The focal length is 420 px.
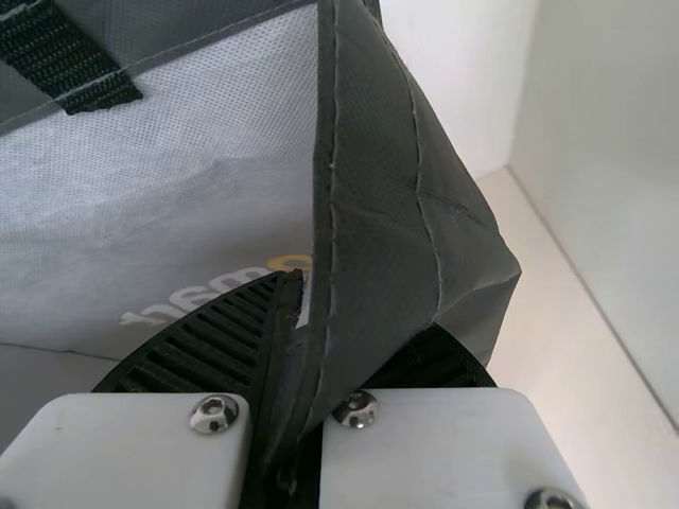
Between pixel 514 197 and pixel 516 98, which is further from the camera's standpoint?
pixel 514 197

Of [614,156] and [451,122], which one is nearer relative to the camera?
[614,156]

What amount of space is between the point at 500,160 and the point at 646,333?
0.243 meters

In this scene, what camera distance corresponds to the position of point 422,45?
1.096 ft

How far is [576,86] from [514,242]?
7.64 inches

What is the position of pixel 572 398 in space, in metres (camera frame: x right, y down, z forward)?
(0.224, 0.139, 0.399)

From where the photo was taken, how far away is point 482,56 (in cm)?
36.4

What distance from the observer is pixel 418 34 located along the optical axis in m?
0.325

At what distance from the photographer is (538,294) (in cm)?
44.7

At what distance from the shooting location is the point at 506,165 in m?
0.517

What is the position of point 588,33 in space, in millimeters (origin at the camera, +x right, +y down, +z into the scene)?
(173, -154, 287)

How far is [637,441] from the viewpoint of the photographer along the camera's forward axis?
0.372m

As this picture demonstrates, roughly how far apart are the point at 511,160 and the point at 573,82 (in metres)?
0.177

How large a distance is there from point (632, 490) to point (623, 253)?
8.11 inches

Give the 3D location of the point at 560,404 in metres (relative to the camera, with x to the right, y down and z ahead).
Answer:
(0.213, 0.146, 0.399)

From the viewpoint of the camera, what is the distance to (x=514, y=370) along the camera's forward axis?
16.61 inches

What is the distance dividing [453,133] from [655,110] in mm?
200

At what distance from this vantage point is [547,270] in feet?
1.492

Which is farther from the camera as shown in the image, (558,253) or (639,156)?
(558,253)

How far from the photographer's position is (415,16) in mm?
311

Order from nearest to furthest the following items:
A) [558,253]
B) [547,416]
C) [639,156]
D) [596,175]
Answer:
[639,156] → [596,175] → [547,416] → [558,253]

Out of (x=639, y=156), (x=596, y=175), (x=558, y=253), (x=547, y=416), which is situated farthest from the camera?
(x=558, y=253)
